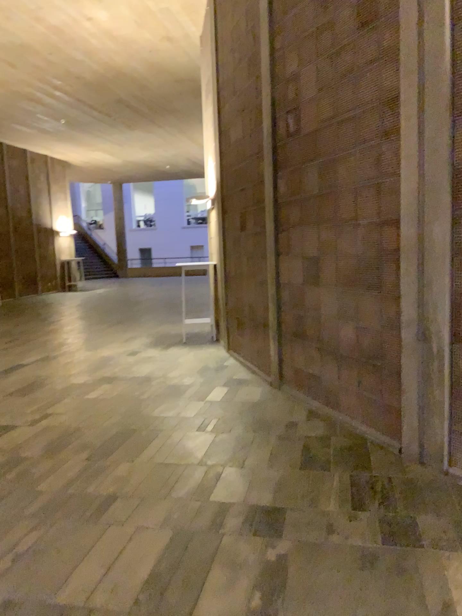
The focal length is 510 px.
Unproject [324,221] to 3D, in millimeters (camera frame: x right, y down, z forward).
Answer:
(763, -642, 4125)

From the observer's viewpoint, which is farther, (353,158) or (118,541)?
(353,158)

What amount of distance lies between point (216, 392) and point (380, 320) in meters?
1.97

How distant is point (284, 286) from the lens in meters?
4.93

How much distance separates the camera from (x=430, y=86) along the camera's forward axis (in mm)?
2936

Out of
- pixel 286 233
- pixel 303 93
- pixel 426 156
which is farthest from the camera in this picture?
pixel 286 233

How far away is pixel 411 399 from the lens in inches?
128

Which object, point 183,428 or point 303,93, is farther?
point 303,93

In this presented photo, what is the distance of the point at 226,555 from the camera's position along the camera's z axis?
7.75ft

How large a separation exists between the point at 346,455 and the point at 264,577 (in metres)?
1.39

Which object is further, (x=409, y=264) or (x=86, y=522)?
(x=409, y=264)

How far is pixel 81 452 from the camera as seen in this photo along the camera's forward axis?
3.63 m

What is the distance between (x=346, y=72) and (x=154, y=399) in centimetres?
318

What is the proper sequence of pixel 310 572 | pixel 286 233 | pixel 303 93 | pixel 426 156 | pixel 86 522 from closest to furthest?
pixel 310 572 < pixel 86 522 < pixel 426 156 < pixel 303 93 < pixel 286 233

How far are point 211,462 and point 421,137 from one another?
2.41 m

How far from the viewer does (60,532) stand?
2629 millimetres

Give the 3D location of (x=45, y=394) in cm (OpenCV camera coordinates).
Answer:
(-179, 91, 499)

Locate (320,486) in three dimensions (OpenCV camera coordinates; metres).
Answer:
(0.53, 1.08, 3.00)

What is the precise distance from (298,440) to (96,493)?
1.46 metres

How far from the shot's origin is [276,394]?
4.83m

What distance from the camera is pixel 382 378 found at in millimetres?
3574

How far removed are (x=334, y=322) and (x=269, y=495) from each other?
164cm

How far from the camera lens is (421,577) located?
85.6 inches
